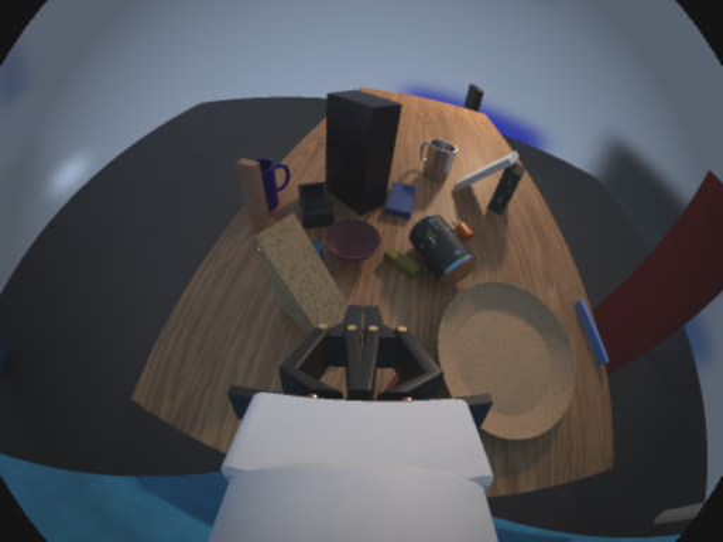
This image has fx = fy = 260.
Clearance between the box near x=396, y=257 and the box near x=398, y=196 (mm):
108
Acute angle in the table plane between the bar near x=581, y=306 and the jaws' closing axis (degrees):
83
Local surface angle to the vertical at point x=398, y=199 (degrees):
90
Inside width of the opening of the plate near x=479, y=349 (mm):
261
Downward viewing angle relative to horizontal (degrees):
51
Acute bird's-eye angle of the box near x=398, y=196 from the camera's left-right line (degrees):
76
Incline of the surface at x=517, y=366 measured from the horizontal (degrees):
0
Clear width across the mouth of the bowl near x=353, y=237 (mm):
90
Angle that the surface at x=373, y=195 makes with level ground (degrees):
90
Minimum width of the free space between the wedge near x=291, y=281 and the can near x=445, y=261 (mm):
142
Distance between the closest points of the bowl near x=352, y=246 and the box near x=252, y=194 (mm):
134
